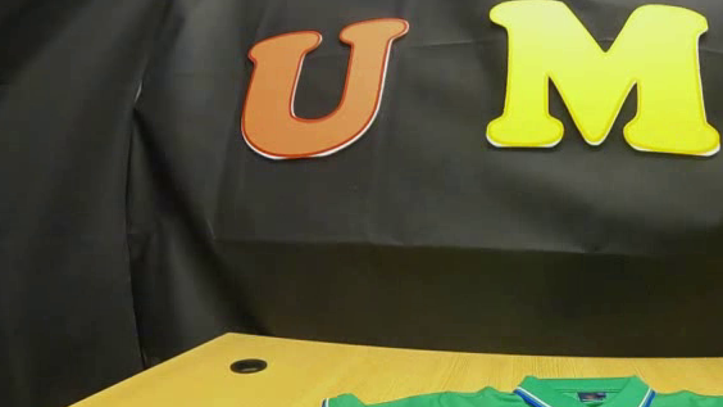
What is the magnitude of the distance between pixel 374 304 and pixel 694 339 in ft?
1.642

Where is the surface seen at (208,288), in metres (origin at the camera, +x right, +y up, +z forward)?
(-0.304, -0.161, 0.744)

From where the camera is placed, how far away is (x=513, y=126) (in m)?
0.545

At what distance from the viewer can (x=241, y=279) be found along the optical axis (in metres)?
0.707

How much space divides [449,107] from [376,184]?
0.546 feet

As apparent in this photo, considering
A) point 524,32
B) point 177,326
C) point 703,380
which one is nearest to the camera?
point 703,380

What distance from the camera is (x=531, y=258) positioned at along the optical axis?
526mm

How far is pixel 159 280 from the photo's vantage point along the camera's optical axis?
2.572 feet

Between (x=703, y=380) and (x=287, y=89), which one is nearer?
(x=703, y=380)

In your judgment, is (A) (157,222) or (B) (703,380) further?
(A) (157,222)

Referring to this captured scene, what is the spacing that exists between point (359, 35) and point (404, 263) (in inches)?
17.07

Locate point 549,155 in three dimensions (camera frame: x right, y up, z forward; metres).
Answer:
(0.251, 0.083, 0.524)

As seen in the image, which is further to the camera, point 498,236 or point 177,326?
point 177,326

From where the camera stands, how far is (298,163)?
0.670 metres

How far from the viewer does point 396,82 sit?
2.016 feet

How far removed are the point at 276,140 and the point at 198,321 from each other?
0.416 meters

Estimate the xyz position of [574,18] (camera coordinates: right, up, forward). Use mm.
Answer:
(287, 347, 520)

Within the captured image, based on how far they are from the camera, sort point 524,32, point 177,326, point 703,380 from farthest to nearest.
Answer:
point 177,326 > point 524,32 > point 703,380

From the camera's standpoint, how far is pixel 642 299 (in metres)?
0.459

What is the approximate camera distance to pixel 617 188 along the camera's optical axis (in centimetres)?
48.1

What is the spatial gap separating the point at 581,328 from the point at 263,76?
2.342 feet

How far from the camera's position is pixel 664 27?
1.489 ft

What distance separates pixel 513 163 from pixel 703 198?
280 mm
